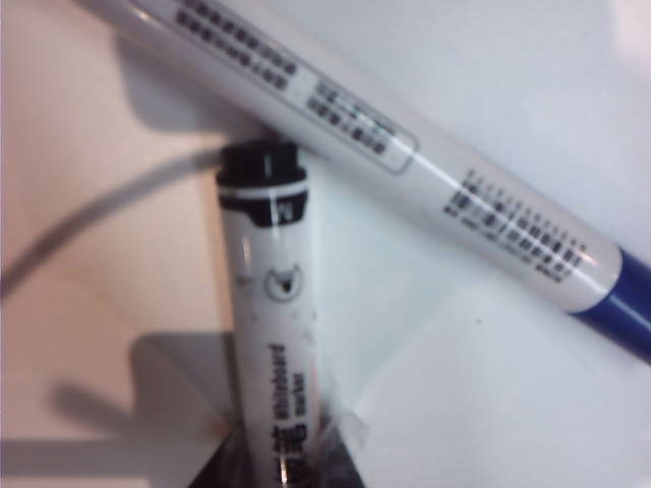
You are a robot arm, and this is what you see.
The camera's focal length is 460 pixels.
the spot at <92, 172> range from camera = 8.4 cm.
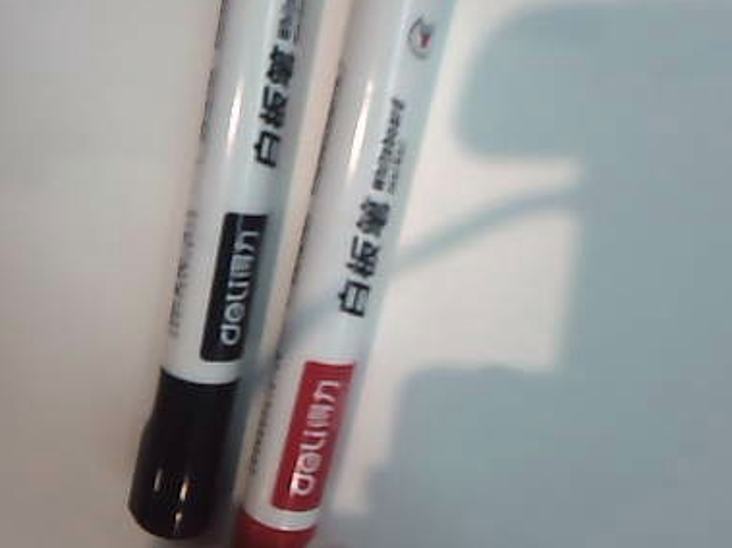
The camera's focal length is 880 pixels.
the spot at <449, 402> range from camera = 16.9 cm.
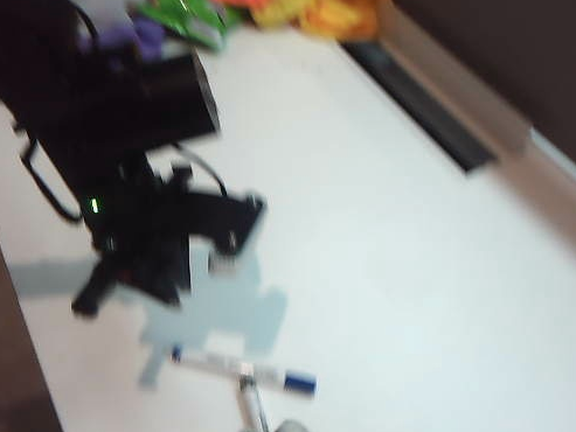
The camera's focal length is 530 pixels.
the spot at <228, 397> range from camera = 50.9 cm.
